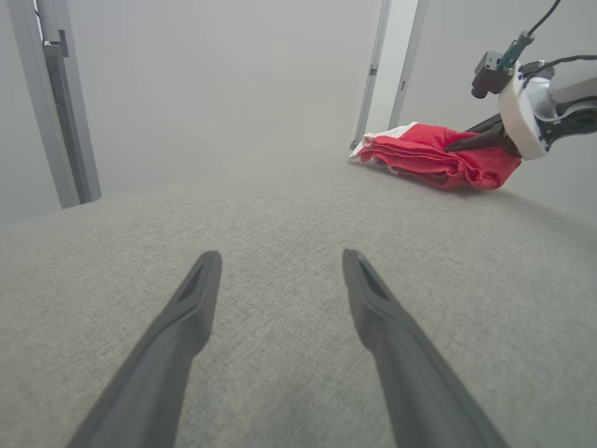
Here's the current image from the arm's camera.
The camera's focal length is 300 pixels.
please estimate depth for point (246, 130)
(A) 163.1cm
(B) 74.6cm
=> B
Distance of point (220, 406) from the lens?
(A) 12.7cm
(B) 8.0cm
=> A
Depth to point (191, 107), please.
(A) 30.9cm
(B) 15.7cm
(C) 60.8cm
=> C
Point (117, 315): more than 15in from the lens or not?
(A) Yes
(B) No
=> B
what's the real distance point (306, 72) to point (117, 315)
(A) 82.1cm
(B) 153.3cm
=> A
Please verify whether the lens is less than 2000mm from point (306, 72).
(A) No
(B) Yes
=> B
